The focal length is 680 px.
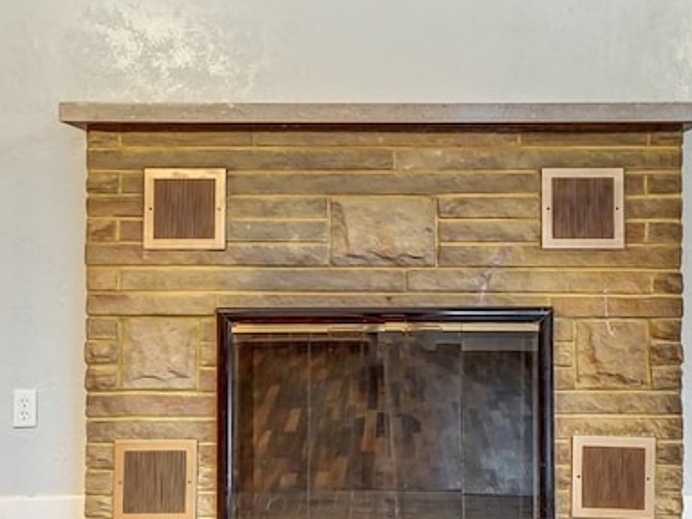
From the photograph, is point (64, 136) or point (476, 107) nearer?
point (476, 107)

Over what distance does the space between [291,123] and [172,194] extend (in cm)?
47

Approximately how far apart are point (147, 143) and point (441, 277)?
1077 mm

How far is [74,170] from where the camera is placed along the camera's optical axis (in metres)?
2.52

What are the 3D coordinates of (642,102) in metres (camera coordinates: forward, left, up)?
(2.30, -1.04, 0.55)

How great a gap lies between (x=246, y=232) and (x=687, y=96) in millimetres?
1626

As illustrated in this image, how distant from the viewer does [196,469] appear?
2.31 m

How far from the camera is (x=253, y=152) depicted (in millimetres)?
2303

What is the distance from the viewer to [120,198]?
2.33m

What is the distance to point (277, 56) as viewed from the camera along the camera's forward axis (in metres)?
2.48

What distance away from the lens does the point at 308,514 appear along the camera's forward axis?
2.29 m

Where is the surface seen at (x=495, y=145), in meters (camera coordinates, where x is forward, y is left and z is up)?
(2.24, -0.50, 0.38)

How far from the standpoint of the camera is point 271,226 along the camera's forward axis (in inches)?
90.6

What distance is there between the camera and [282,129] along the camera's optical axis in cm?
229

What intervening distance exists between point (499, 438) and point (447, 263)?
2.00ft

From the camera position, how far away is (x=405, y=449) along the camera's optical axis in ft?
7.42

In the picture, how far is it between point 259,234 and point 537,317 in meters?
0.97

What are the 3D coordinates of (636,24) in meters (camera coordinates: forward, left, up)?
(2.37, -1.05, 0.85)

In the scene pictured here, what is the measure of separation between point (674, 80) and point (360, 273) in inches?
52.3
